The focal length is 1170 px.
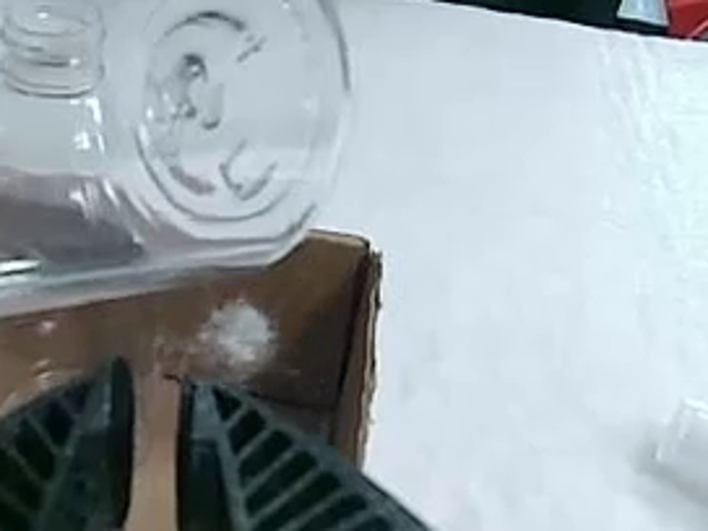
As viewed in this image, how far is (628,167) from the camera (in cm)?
42.6

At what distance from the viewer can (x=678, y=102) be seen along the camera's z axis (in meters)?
0.464

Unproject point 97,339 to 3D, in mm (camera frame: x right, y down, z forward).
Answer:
(-58, 17, 264)

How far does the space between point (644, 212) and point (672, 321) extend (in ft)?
0.184

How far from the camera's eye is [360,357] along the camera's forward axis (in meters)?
0.251

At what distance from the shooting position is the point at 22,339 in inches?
10.01

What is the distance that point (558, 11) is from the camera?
0.718 meters

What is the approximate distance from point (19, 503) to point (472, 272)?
271mm

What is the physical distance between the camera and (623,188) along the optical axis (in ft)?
1.367

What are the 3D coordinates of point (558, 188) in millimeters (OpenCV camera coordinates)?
(69, -26, 412)

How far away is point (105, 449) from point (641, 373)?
243 millimetres

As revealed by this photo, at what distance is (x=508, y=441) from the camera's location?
31.4cm

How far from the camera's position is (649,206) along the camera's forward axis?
410 mm

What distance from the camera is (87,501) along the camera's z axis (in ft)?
0.393

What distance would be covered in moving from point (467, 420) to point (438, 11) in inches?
9.28

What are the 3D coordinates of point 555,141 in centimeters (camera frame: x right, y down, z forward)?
(7.2, -4.5, 43.5)

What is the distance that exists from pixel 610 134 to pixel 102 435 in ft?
1.140

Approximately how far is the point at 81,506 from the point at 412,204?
0.925ft
